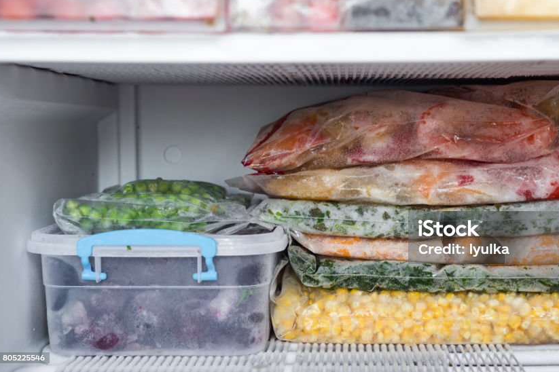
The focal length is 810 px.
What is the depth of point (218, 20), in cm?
42.7
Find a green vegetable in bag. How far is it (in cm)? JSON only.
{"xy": [468, 274], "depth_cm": 52.2}
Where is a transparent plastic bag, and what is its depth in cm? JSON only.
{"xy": [458, 179], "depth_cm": 52.5}
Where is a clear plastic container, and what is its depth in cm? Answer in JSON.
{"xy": [159, 292], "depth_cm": 50.3}
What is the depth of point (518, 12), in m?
0.426
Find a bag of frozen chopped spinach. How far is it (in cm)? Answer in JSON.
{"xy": [454, 216], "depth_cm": 52.6}
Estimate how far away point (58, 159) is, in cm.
55.4
